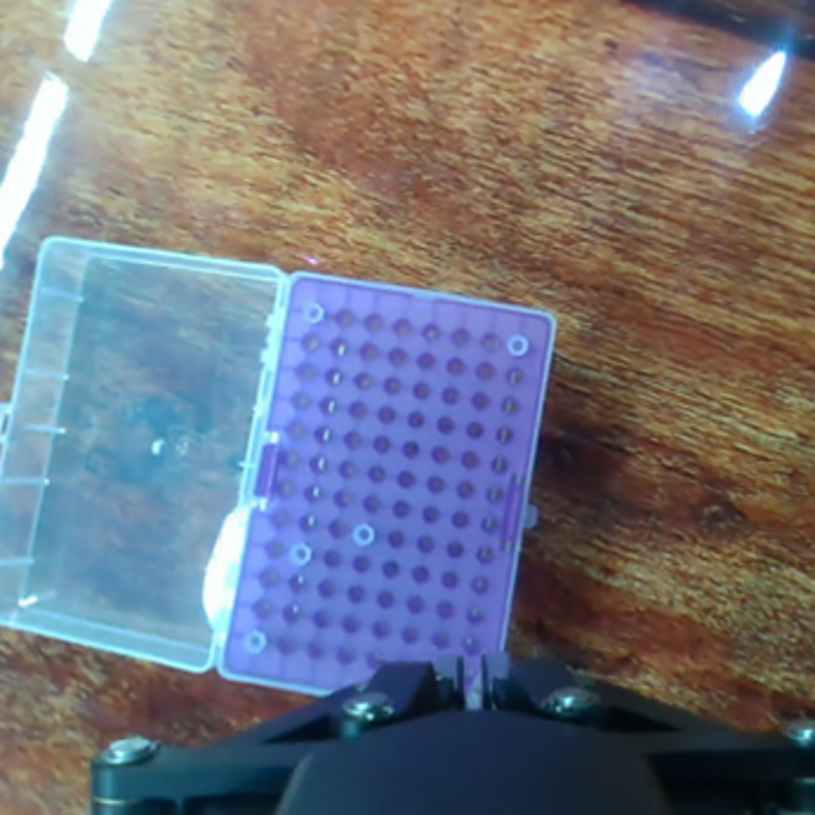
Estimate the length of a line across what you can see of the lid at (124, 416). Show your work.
Physical span ≈ 13.2 cm
Endpoints: (83, 642), (155, 253)
Span in the image = sqrt((155 - 83)^2 + (642 - 253)^2) = 396 px
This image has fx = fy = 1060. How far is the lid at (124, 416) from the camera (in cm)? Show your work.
Depth = focal length * physical span / span in the image = 1060 * 13.2 / 396 = 35.3 cm
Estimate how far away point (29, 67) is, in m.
0.376
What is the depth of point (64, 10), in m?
0.377
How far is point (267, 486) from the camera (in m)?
0.317
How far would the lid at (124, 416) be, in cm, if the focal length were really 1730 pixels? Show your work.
Depth = focal length * physical span / span in the image = 1730 * 13.2 / 396 = 57.7 cm
